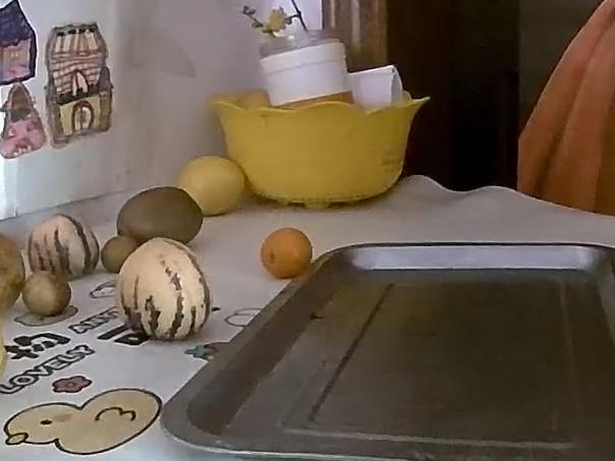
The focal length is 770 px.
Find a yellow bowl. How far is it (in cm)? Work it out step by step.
Pixel: (315, 156)
Edges: (228, 147), (405, 154)
Size in the image = sqrt((405 - 228)**2 + (154 - 147)**2) = 177 px
Real size ~ 17.0 cm
Depth = focal length * real size / size in the image = 770 * 17.0 / 177 = 74.0 cm
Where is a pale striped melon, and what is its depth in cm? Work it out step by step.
Pixel: (162, 289)
Edges: (141, 248), (187, 339)
Size in the image = sqrt((187 - 141)**2 + (339 - 248)**2) = 102 px
Real size ~ 5.5 cm
Depth = focal length * real size / size in the image = 770 * 5.5 / 102 = 41.5 cm
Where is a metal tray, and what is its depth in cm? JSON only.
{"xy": [473, 358], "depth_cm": 37.6}
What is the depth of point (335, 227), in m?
0.658
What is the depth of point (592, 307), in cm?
42.7
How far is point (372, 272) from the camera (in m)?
0.525
